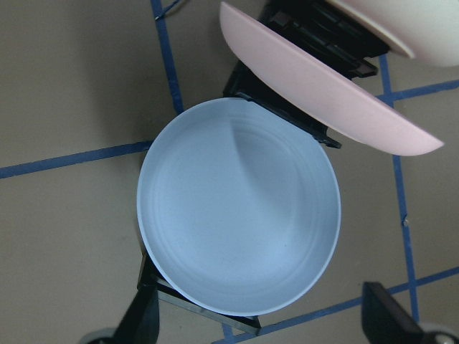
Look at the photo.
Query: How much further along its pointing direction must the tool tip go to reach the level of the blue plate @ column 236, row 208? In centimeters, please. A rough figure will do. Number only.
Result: 18
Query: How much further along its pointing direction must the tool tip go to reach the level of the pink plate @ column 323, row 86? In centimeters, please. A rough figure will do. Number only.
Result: 4
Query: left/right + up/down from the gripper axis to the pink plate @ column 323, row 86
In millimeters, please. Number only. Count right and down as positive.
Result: (38, -102)
